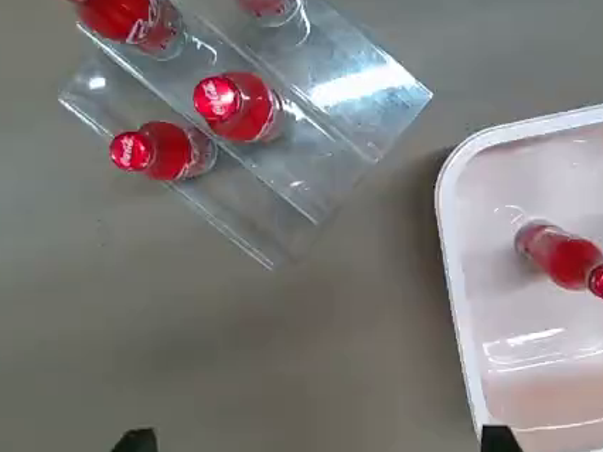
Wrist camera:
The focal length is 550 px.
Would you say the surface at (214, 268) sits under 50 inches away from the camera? yes
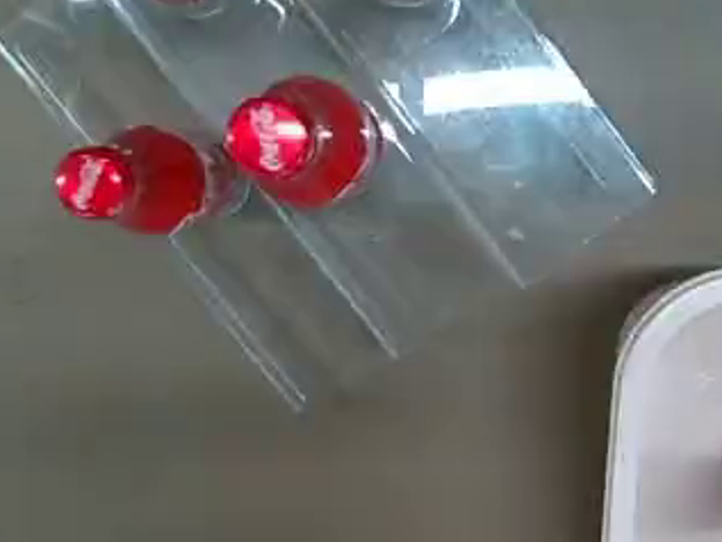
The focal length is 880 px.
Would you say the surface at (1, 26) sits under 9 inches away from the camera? no
